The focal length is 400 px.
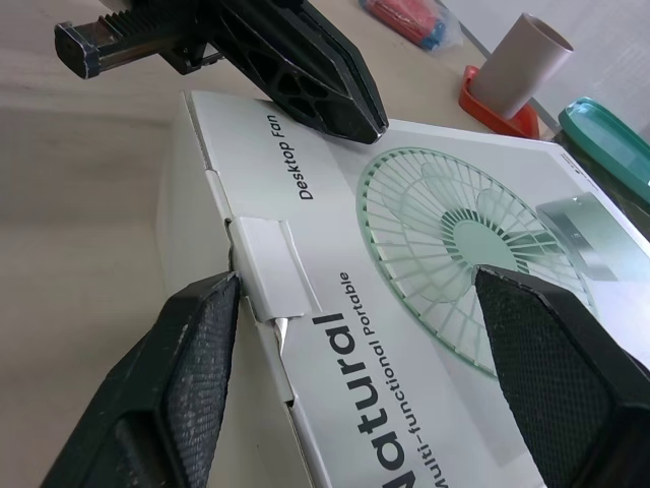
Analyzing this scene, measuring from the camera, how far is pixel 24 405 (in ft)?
0.422

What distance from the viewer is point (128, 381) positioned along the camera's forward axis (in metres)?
0.061

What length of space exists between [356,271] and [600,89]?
677 millimetres

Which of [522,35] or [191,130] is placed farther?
[522,35]

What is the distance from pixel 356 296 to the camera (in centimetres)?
11.1

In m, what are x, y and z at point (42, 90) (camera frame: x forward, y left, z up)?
(0.212, 0.153, 0.081)

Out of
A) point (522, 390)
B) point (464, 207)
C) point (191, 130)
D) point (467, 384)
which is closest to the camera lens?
point (522, 390)

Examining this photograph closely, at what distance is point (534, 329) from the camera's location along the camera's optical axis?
78mm

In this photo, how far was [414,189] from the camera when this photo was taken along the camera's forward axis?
0.157 m

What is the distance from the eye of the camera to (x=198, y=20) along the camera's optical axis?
0.150 metres

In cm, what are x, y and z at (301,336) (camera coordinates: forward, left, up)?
(9.6, 0.6, -2.2)

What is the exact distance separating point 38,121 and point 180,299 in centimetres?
18.0

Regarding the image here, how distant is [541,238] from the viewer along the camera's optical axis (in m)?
0.179

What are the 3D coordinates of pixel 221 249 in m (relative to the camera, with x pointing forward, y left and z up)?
(0.113, 0.030, -0.002)

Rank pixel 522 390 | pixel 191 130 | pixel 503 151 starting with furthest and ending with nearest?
pixel 503 151 → pixel 191 130 → pixel 522 390

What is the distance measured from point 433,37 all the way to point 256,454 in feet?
1.782

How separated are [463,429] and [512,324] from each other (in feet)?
0.102

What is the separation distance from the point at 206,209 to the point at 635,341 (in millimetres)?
175

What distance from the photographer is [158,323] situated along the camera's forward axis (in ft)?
0.238

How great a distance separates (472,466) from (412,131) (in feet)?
0.460

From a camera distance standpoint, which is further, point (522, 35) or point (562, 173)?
point (522, 35)

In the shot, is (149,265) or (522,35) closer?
(149,265)

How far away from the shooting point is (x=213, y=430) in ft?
0.266
